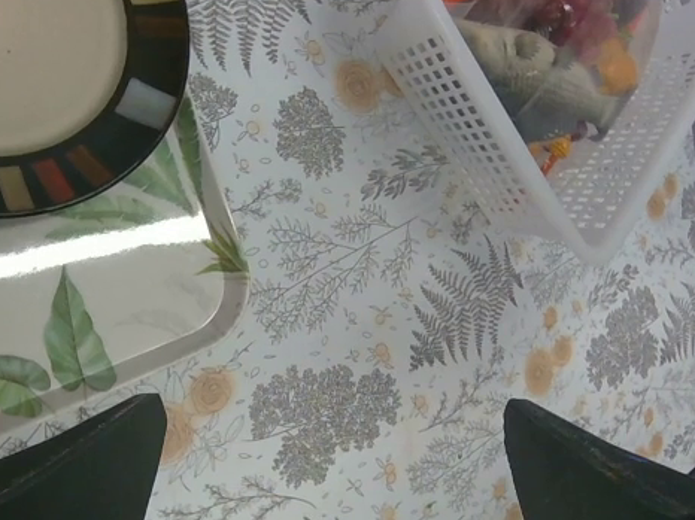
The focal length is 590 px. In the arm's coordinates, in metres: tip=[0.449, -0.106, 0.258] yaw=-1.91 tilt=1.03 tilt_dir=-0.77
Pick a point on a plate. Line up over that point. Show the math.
Plate: pixel (8, 67)
Spot straight below the gripper: (109, 375)
Offset right in the picture ~ -0.056 m
Offset up in the picture ~ 0.159 m
Picture right, in the arm's axes = (cos(yaw), sin(yaw)) = (cos(-1.91), sin(-1.91)) = (-0.333, -0.943)
Picture up, in the arm's axes = (-sin(yaw), cos(yaw)) = (0.943, -0.333)
Move = offset right * picture right + offset up * picture up = -0.056 * (-0.333, -0.943) + 0.159 * (0.943, -0.333) = (0.169, 0.000) m
Target = tip + move = (0.449, -0.106) + (0.169, 0.000) = (0.618, -0.106) m
Length of the move = sqrt(0.169**2 + 0.000**2) = 0.169 m
Lined up to begin with (within 0.02 m)? 0.169 >= 0.02, so no
